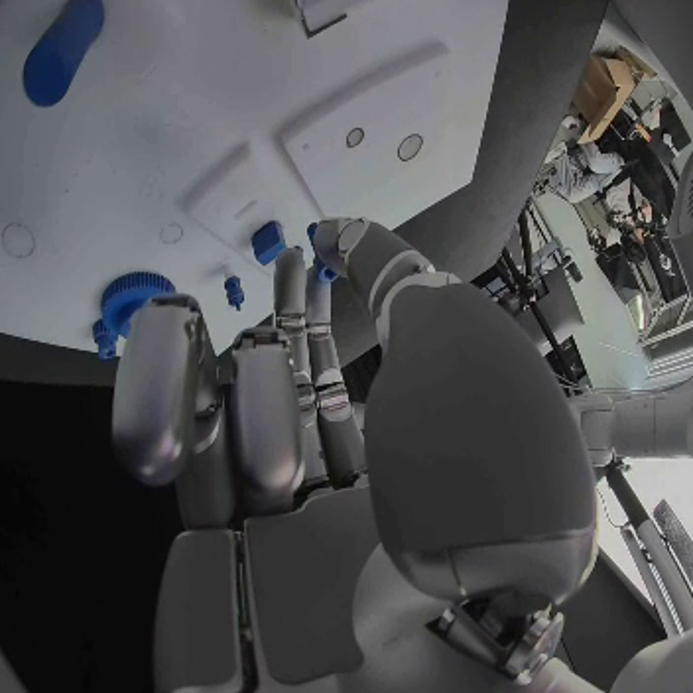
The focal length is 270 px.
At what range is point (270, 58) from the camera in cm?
9.3

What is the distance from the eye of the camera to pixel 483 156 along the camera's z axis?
0.227m

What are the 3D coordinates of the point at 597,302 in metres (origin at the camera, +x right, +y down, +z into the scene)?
(3.018, -0.400, 2.249)

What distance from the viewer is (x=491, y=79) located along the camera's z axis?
140mm

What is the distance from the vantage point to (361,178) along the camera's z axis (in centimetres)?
18.1

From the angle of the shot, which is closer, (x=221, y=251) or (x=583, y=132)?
(x=221, y=251)

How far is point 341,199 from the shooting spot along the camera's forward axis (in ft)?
0.636

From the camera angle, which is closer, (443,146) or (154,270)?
(154,270)

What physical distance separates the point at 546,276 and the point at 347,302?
1412 mm

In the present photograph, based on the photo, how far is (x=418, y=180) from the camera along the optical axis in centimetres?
21.2

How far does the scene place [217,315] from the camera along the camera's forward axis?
0.804 feet

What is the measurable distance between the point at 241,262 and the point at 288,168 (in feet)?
0.260

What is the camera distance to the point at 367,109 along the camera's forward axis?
0.131 meters

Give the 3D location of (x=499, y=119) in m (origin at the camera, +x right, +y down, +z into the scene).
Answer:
(0.140, -0.173, 0.184)

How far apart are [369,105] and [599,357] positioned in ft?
12.581

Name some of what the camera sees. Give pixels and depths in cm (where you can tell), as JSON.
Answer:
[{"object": "blue peg", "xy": [268, 239], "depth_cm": 17.4}, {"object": "blue gear", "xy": [125, 302]}]

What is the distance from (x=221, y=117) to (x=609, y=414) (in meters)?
0.595

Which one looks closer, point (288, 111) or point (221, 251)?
point (288, 111)
